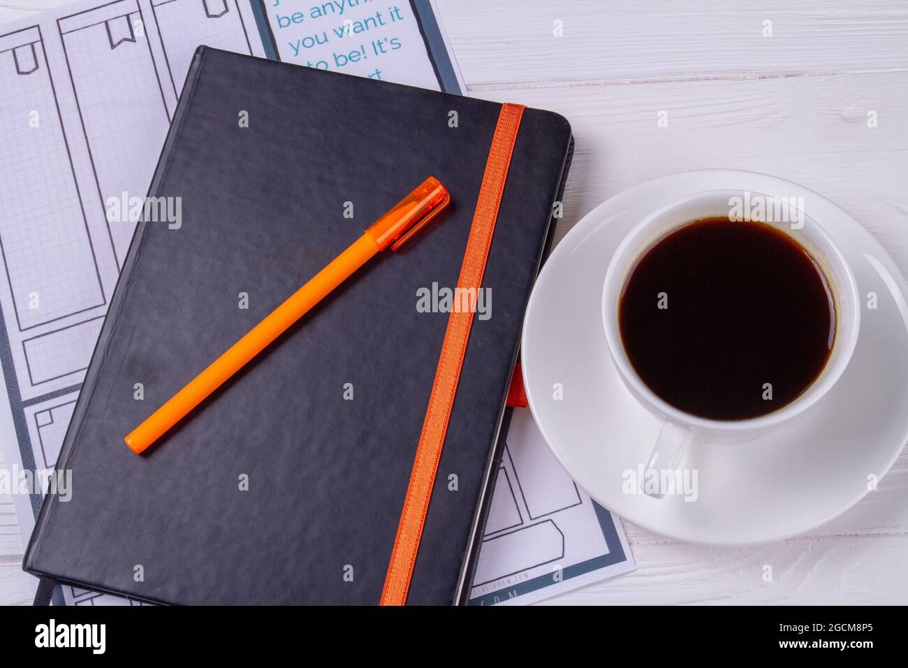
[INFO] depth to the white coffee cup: 36.3 cm
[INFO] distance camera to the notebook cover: 40.8 cm
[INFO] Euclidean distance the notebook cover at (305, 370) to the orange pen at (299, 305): 2.4 cm
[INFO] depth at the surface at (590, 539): 42.1 cm
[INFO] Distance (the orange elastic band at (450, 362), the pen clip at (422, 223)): 5.2 cm
